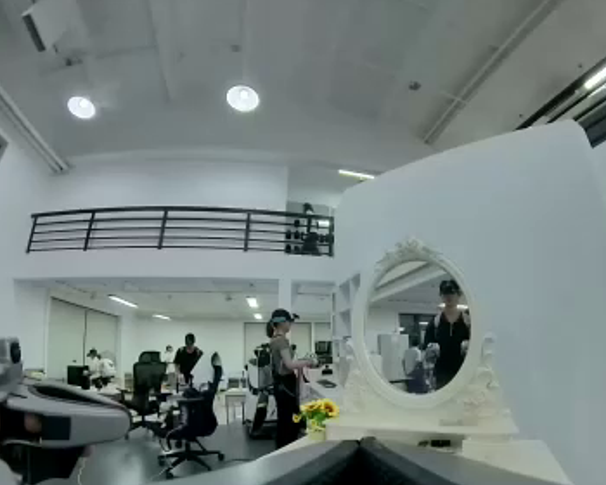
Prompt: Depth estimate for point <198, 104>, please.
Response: The camera is separated from point <198, 104> by 16.7 ft.

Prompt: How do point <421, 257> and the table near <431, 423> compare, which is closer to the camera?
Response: Between point <421, 257> and the table near <431, 423>, the lens is nearest to the table near <431, 423>.

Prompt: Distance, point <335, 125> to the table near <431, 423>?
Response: Between point <335, 125> and the table near <431, 423>, the distance is 18.3 ft.

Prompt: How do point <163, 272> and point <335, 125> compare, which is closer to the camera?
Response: Between point <335, 125> and point <163, 272>, the nearer to the camera turns out to be point <163, 272>.

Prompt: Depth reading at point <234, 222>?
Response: The distance from the camera to point <234, 222> comes out to 15.5 ft.

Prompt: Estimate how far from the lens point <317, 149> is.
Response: In camera coordinates, point <317, 149> has a depth of 17.6 ft.

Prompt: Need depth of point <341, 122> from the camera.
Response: From the lens, point <341, 122> is about 17.7 ft away.

